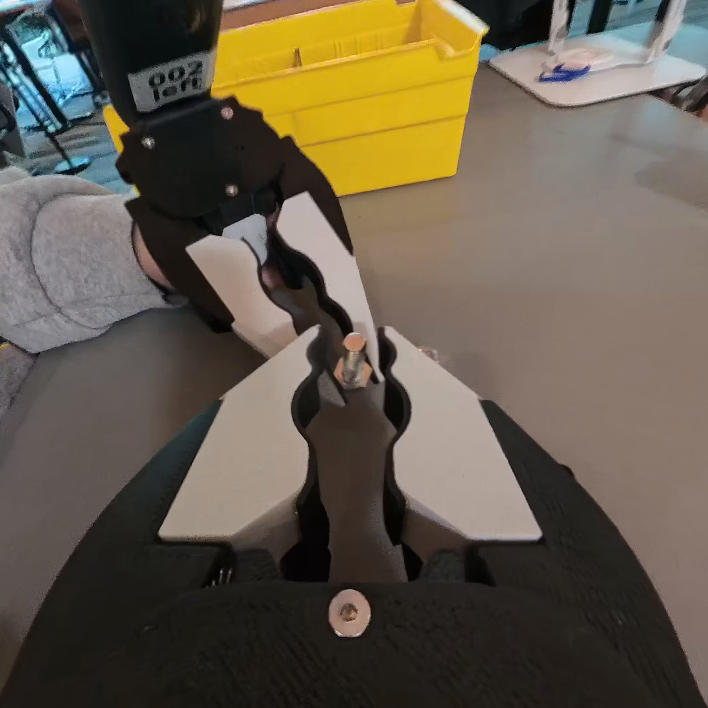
- For this image, is the spot at pixel (441, 421) less than 60 mm away from the camera?
- no
- For this image, is the spot at pixel (362, 178) less than 200 mm away from the camera?
- no
- What's the depth of the spot at pixel (670, 104) in this frame?
- 382 mm
- distance camera the spot at pixel (596, 519)
- 66 mm
- Compute the depth of the spot at pixel (692, 218) in camera coordinates.
- 256 mm
- Compute the depth of the spot at pixel (646, 113) in camera coordinates.
- 366 mm
- how far the spot at pixel (25, 18) from the spot at pixel (596, 519)
- 5769 mm
- How far away does the spot at pixel (25, 18) sit from the point where this was shot?
- 3565 mm
